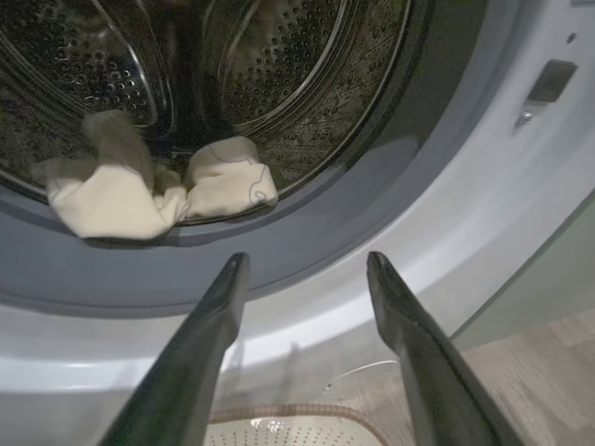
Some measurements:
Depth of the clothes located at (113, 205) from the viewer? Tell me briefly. It's roughly 9.1 inches from the lens.
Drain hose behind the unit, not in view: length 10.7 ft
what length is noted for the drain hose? The drain hose is noted as 10.7 ft long.
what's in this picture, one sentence A two-fingered gripper faces an open washing machine with some cream patterned fabric in its drum.
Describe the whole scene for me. A gripper with two dark fingers is in front of an open front-loading washing machine with a white rim and a grey rubber seal. Cream-coloured fabric with thin dark line patterns is lying at the front of the metal drum. Below the machine are part of a light perforated basket-like item and a wood-look floor.
